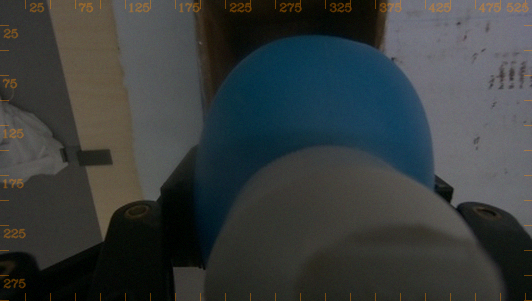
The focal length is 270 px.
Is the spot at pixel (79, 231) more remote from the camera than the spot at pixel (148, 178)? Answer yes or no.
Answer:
yes
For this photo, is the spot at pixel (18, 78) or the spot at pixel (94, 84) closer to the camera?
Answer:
the spot at pixel (94, 84)
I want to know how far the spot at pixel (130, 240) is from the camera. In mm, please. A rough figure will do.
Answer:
around 74 mm
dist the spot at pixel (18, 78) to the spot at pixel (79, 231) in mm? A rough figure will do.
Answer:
around 637 mm
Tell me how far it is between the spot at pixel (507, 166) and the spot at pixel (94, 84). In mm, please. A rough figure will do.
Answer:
around 517 mm
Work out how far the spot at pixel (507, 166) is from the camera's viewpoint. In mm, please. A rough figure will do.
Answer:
around 333 mm
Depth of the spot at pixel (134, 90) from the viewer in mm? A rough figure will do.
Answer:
around 321 mm
